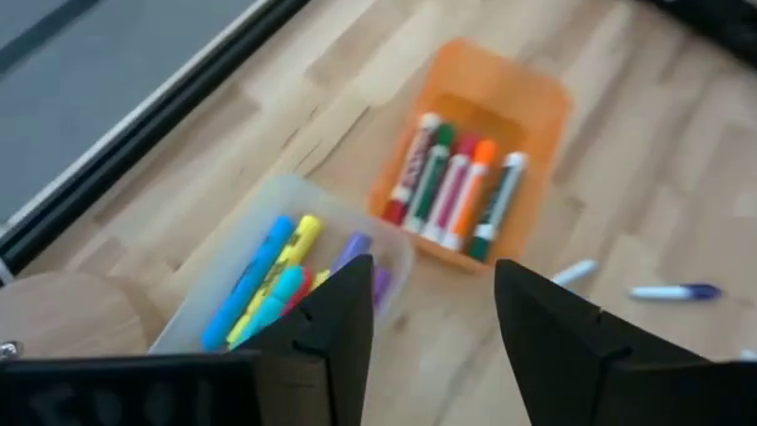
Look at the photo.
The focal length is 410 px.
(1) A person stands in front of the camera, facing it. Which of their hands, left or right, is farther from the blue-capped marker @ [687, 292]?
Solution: Right
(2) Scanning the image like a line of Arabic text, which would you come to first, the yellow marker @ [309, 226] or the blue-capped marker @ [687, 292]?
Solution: The blue-capped marker
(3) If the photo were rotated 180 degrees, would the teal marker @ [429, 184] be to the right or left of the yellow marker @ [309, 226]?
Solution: Left
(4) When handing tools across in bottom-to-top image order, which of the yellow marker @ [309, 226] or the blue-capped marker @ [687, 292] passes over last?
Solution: The yellow marker
